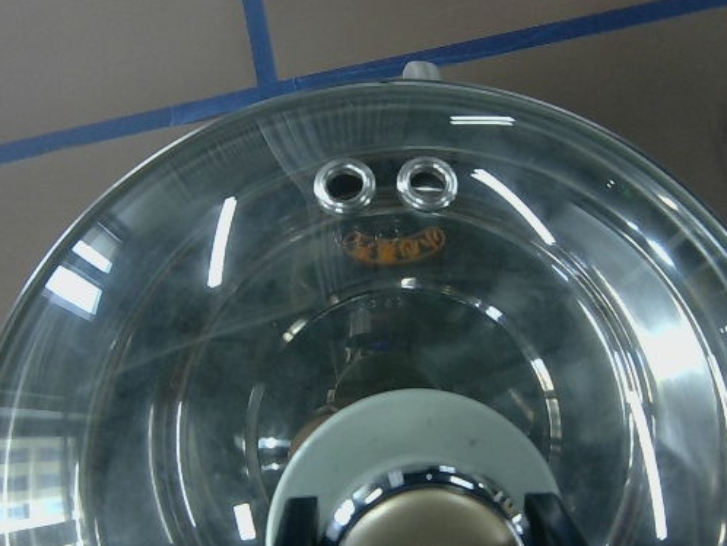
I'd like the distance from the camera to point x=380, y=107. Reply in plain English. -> It's 19.8 cm away.
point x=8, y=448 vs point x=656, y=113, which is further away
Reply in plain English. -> That's point x=656, y=113.
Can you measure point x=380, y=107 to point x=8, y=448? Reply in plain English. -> Straight line: 14.3 cm.
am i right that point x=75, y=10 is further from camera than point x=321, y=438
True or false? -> true
